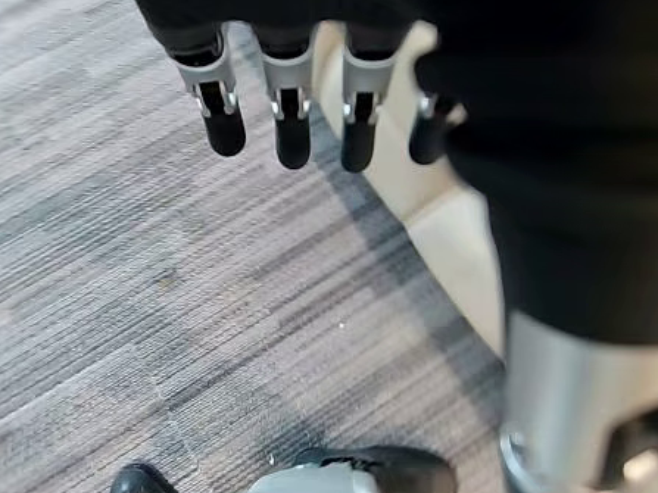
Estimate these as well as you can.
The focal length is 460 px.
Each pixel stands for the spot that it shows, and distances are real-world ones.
**Question:** Tell me the distance between the spot at pixel (78, 30) and the spot at pixel (256, 206).
**Answer:** roughly 39.2cm

**Question:** Please estimate how far the spot at pixel (205, 292) lies from the spot at pixel (354, 261).
**Answer:** Roughly 20.2cm in a straight line.

**Question:** Find the distance between the spot at pixel (330, 227) and the camera.
**Answer:** Depth: 63.9cm.

**Question:** So which is further, the spot at pixel (99, 386) or the spot at pixel (78, 30)?
**Answer:** The spot at pixel (78, 30), by depth.

**Question:** i need the depth for the spot at pixel (256, 206)
**Answer:** It's about 64.7cm away.

